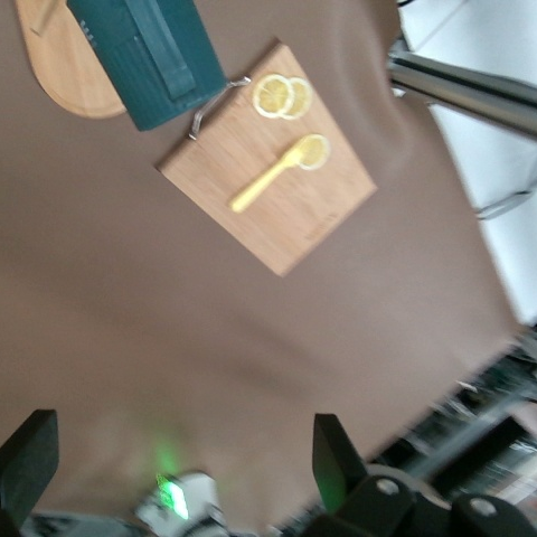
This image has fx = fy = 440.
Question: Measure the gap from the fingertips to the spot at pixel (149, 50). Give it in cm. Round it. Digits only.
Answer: 23

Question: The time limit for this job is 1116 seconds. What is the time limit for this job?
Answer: The time limit for this job is 1116 seconds.

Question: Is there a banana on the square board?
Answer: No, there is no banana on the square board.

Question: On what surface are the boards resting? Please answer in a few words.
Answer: A smooth brown covered surface

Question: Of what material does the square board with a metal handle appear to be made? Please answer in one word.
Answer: Wood

